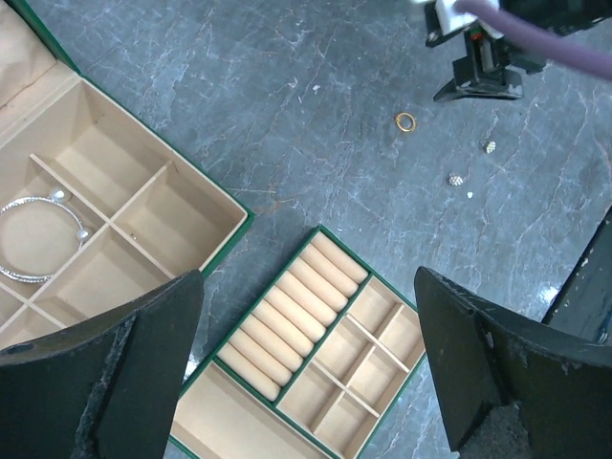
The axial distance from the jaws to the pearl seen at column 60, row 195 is 0.14 metres.
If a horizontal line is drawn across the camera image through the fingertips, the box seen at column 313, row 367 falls below it.
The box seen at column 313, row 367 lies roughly 0.21 metres from the fingertips.
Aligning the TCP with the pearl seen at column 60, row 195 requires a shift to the left.
